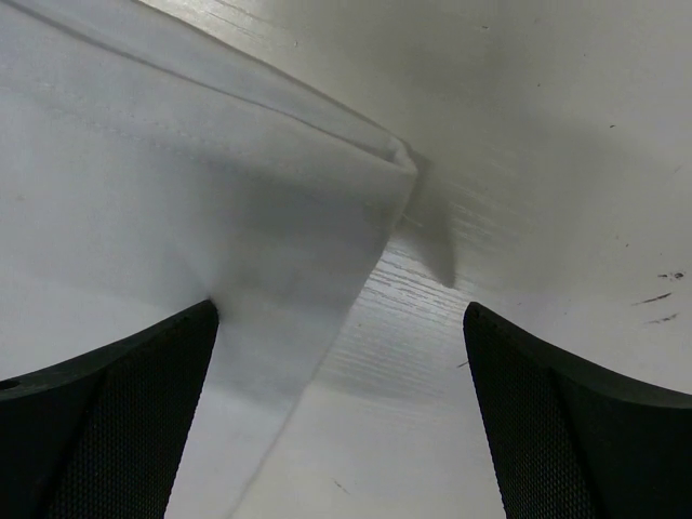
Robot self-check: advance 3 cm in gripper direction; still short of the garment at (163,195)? Nope.
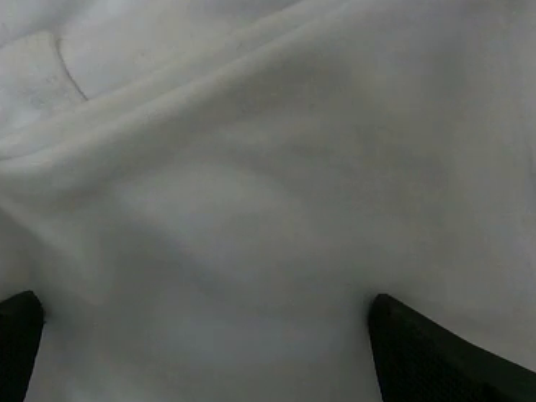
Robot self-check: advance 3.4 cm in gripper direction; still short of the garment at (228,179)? Nope.
